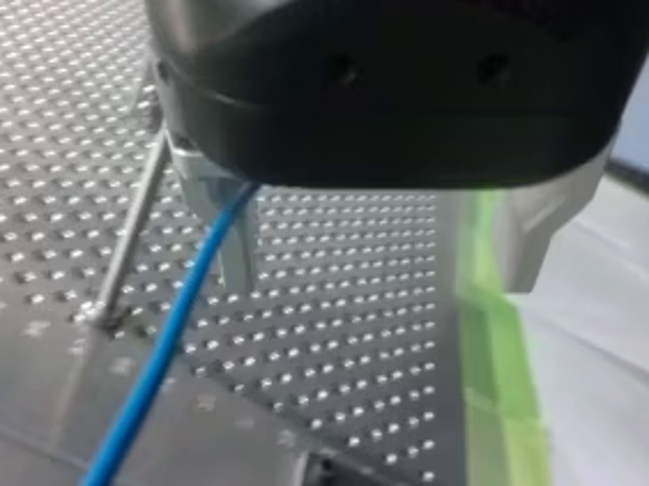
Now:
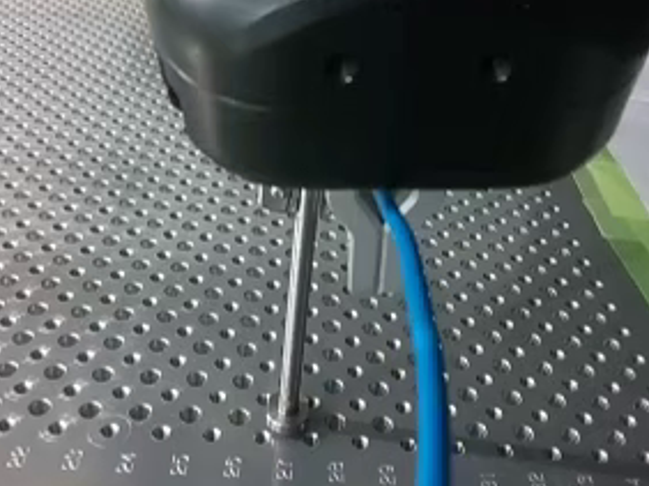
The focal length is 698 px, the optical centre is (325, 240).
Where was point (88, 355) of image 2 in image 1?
out of view
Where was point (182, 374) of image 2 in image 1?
[34, 247]
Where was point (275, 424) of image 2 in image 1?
[88, 313]
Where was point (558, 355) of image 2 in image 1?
[362, 360]
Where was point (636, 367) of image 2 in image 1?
[422, 393]
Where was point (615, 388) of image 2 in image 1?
[395, 400]
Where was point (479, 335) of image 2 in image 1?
[306, 320]
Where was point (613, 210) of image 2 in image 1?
[476, 278]
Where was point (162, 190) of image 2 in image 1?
[98, 107]
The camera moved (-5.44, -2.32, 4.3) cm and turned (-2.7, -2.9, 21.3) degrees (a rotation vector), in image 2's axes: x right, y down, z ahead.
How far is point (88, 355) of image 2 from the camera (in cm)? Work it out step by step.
Match in image 1: out of view, so can't triangulate
Depth by eye ≈ 31.2 cm
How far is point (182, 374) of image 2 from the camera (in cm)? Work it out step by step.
Match in image 1: (34, 247)
Lens distortion: small
Without the rotation = (34, 247) rotated by (2.7, 2.9, -21.3) degrees = (90, 312)
Disparity in x = 90 − 182 = -92 px
Pixels from centre = 90 − 325 = -235 px
Depth = (focal length × move right − pixels from centre × move ahead) ÷ disparity = (698 × (-5.44) − (-235) × 4.3) ÷ (-92) = (-3797.12 − (-1010.5)) ÷ (-92) = -2786.62 ÷ (-92) = 30.3 cm
